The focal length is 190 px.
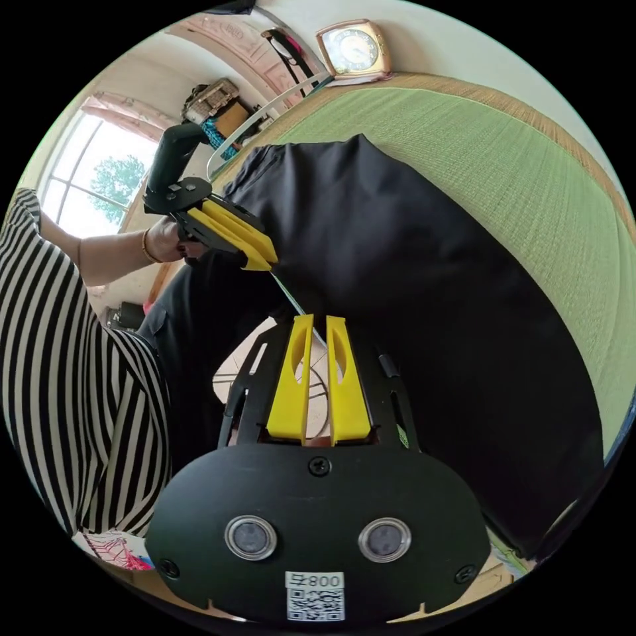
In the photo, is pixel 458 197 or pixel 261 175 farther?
pixel 261 175

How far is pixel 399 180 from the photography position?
0.217 metres

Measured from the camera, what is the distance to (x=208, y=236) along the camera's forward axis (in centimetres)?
15.2

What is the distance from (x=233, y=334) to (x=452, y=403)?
0.418 meters

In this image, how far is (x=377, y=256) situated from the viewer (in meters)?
0.212

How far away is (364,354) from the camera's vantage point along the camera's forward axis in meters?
0.091

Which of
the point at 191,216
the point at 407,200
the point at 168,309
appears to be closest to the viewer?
the point at 191,216

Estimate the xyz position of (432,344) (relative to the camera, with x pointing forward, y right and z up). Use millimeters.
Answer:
(170, 113, -22)

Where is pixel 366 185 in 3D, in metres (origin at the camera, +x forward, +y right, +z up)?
(0.244, 0.071, 0.216)

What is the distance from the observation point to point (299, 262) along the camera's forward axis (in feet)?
0.842

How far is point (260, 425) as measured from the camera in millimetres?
60

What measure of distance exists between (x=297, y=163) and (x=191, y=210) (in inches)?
11.45

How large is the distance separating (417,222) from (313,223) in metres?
0.157

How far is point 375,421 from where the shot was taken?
0.205ft

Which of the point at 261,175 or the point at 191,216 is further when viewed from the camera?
the point at 261,175

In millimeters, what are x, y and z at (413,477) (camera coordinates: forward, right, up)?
(40, 27, -46)

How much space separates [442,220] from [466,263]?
0.205 feet

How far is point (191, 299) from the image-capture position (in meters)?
0.307

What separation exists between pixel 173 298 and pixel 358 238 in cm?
35.8

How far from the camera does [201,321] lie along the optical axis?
317 millimetres

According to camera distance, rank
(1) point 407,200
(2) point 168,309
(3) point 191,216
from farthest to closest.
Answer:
(2) point 168,309 > (1) point 407,200 > (3) point 191,216

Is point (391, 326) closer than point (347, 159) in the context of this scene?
Yes

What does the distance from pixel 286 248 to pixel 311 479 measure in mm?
289
